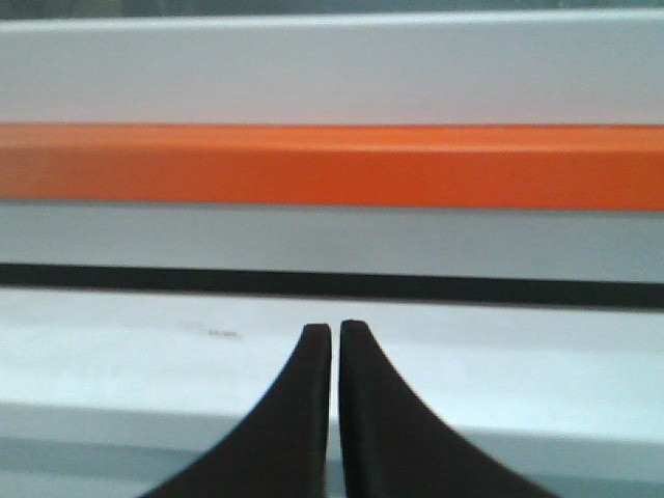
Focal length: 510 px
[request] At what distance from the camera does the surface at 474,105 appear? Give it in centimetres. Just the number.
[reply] 19.1
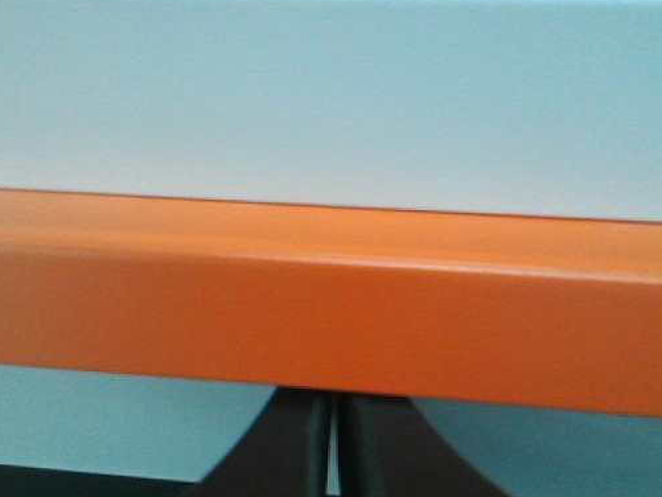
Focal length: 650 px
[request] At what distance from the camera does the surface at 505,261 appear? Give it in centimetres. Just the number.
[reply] 9.5
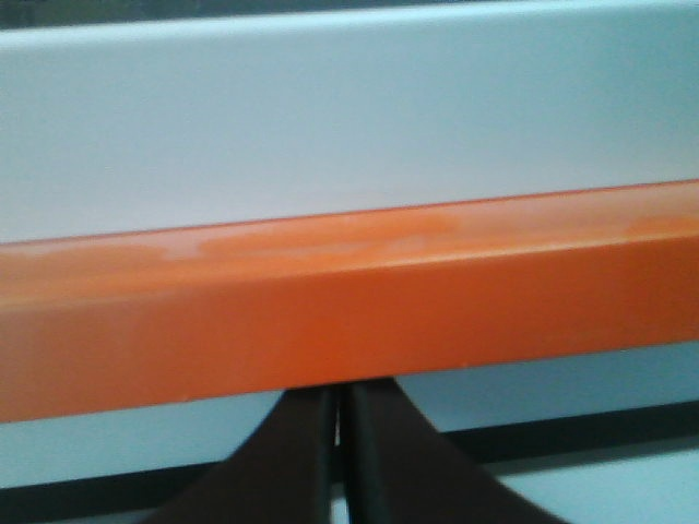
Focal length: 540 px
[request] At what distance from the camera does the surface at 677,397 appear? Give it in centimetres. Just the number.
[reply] 15.0
